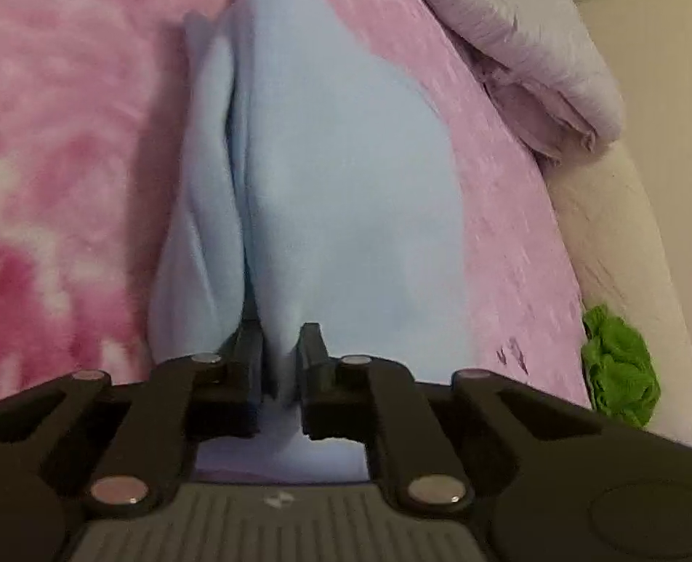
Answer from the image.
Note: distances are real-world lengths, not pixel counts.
Next, the distance between the spot at x=672, y=413 and the spot at x=30, y=335. 145.2 centimeters
what is distance of the spot at x=655, y=417 to the camera 119.0 centimeters
What's the camera's distance to the spot at x=672, y=413? 118.4 centimeters
The spot at x=500, y=271 to the spot at x=655, y=417, how far? 91.2 centimeters
